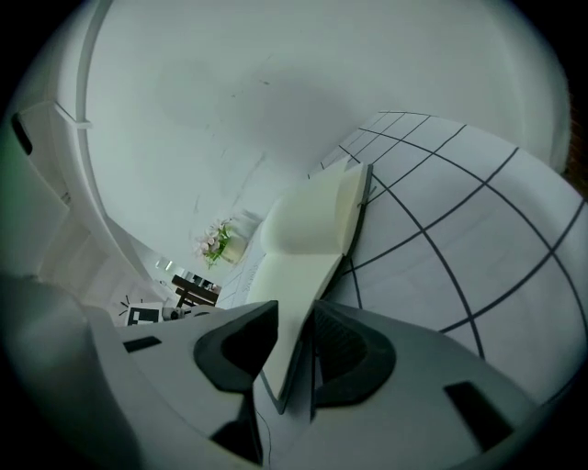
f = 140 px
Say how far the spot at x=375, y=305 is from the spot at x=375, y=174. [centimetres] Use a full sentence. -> From the spot at x=375, y=305 to the spot at x=375, y=174 it is 15.9 centimetres.
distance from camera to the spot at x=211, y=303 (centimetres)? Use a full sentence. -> In camera coordinates, the spot at x=211, y=303 has a depth of 233.5 centimetres.
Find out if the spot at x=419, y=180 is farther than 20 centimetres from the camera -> No
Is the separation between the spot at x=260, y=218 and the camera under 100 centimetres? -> Yes
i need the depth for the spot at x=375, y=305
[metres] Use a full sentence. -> From the viewpoint of this photo, the spot at x=375, y=305 is 0.089 metres away.
